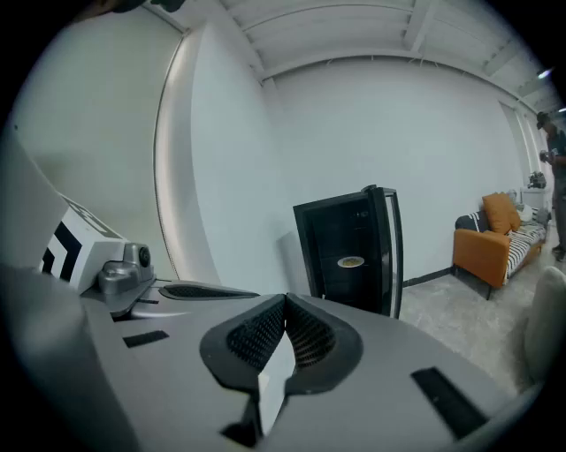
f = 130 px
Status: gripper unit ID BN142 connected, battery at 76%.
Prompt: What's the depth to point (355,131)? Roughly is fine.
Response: I'd estimate 1091mm.

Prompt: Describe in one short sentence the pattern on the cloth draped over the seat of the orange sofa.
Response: The cloth has black and white stripes.

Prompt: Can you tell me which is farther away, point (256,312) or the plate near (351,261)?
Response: the plate near (351,261)

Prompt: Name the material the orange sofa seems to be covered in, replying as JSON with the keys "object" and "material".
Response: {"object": "orange sofa", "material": "leather or faux leather"}

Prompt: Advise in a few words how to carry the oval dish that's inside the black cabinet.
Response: Grip the rim, keep it level.

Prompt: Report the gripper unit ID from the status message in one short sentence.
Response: The gripper unit ID is BN142.

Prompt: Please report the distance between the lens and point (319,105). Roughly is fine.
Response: Roughly 1141mm.

